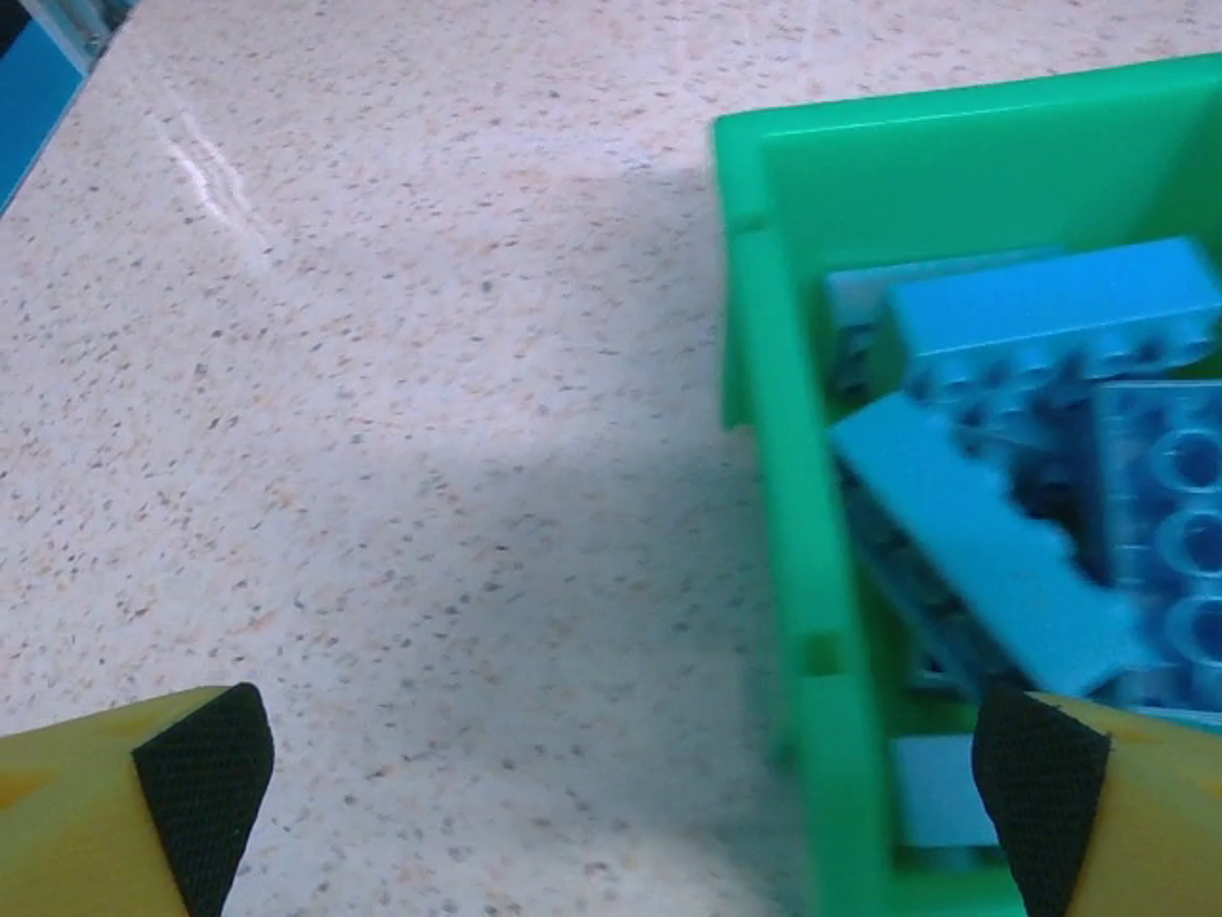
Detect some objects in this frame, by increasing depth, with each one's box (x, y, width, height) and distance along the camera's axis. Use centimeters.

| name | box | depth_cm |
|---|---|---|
| blue toy brick | [892, 734, 107, 114] | 13.7 |
| blue toy brick | [829, 394, 326, 303] | 13.7 |
| blue toy brick | [1086, 382, 136, 329] | 14.2 |
| blue toy brick | [878, 237, 344, 176] | 14.7 |
| green plastic bin | [714, 55, 508, 862] | 16.9 |
| blue toy brick | [825, 246, 237, 151] | 19.3 |

